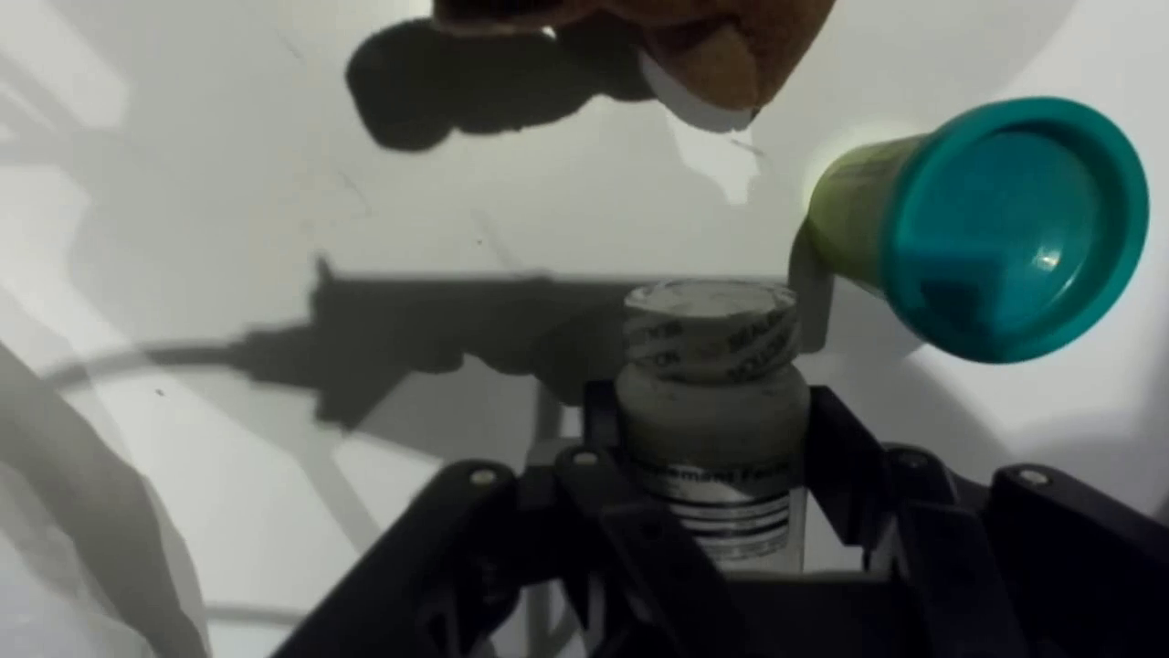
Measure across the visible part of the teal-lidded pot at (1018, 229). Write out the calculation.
True size ~ 5.0 cm
Opposite edges: (948, 122), (1028, 358)
Size in pixels = sqrt((1028 - 948)**2 + (358 - 122)**2) = 249 px
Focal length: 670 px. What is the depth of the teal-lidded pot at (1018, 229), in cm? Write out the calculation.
Distance = focal length * true size / size in pixels = 670 * 5.0 / 249 = 13.5 cm
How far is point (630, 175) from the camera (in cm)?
17.2
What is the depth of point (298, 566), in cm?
19.1
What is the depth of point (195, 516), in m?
0.18
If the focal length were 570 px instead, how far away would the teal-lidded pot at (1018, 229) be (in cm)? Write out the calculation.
Distance = focal length * true size / size in pixels = 570 * 5.0 / 249 = 11.4 cm
